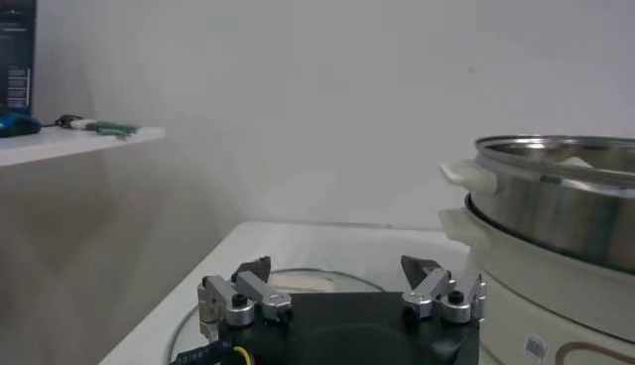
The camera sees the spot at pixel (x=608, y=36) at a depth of 56.0 centimeters.
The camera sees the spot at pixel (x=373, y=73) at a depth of 62.2 centimeters.
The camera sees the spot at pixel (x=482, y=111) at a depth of 61.7 centimeters.
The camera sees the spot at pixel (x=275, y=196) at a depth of 71.5 centimeters.
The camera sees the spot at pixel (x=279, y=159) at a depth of 69.0 centimeters.
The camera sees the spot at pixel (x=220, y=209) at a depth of 73.8 centimeters.
